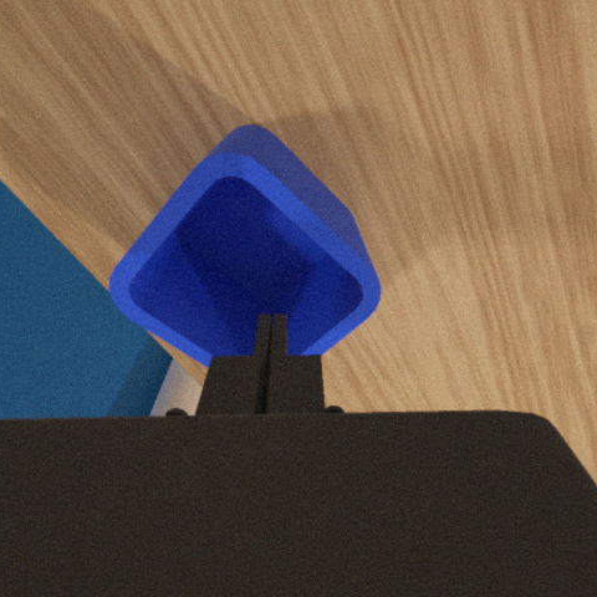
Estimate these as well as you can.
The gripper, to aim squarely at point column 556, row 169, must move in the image up.
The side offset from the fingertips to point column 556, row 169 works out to six inches right.
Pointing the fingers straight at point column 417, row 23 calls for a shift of three inches right and four inches up.
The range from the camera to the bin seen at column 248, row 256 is nine inches.
